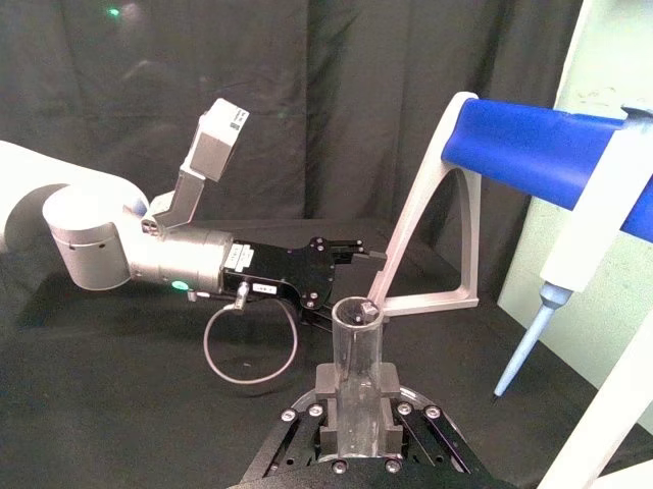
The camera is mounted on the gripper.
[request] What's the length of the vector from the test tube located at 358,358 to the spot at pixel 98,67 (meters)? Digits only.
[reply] 0.73
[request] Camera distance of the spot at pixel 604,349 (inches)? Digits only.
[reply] 29
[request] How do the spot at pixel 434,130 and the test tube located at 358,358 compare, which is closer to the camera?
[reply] test tube located at 358,358
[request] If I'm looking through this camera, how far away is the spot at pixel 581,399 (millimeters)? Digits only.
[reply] 417
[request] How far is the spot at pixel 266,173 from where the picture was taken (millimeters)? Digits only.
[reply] 781
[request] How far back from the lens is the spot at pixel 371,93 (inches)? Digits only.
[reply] 30
